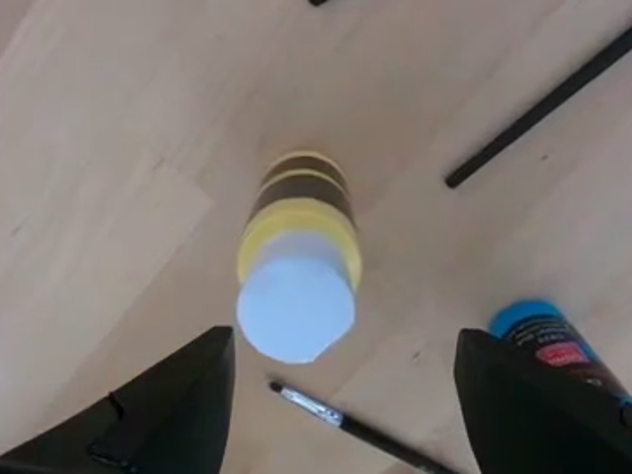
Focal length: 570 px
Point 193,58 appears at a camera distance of 8.0 in.
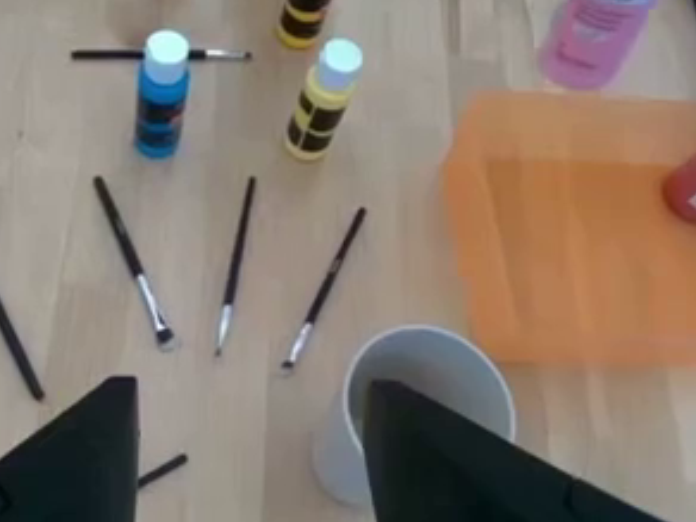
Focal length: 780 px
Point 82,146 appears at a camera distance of 21.1 in.
